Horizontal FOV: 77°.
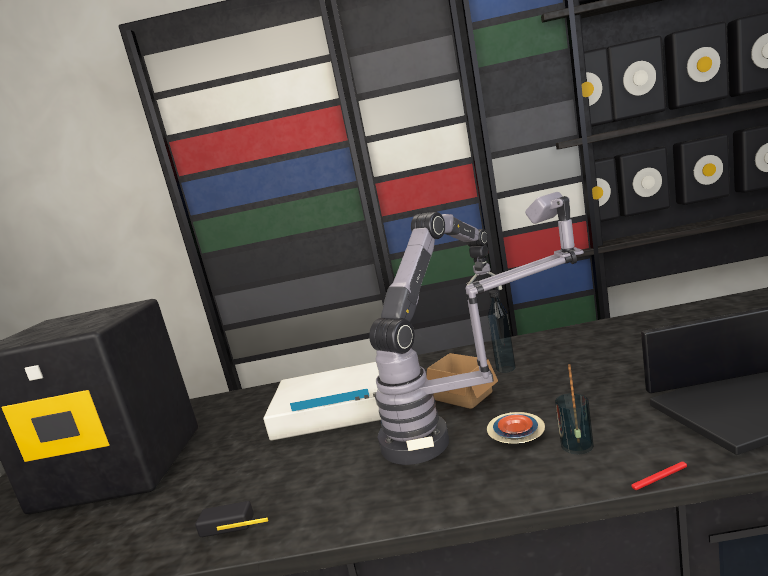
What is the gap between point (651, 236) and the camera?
269.4 cm

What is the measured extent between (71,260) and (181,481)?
2293 mm

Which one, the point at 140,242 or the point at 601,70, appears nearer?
the point at 601,70

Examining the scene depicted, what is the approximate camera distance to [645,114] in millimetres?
2589

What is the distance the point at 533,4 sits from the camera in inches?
95.98

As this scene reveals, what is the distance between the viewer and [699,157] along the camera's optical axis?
2637mm

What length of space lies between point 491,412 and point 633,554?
0.50 m

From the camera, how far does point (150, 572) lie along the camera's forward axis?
113.4cm

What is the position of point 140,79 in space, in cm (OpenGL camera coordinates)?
(-123.9, 106.1, -247.4)

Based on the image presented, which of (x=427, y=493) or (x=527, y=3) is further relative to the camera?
(x=527, y=3)

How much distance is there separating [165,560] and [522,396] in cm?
109.2

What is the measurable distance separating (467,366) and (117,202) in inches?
99.46

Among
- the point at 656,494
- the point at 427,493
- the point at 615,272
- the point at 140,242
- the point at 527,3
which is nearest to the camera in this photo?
the point at 656,494

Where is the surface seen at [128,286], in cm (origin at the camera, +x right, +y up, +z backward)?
(-167.0, 1.0, -318.0)

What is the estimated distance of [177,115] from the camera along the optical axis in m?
2.55

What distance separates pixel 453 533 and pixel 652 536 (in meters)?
0.51

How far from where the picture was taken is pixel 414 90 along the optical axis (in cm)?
253.0

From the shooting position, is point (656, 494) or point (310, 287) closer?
point (656, 494)

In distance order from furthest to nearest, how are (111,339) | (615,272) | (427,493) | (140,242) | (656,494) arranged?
(140,242) → (615,272) → (111,339) → (427,493) → (656,494)

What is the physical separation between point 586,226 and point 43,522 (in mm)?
2682

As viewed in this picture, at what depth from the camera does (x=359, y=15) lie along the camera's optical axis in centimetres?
244.6

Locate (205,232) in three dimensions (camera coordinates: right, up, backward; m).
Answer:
(-0.991, 0.308, -2.699)

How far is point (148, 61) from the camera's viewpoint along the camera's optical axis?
249.1cm
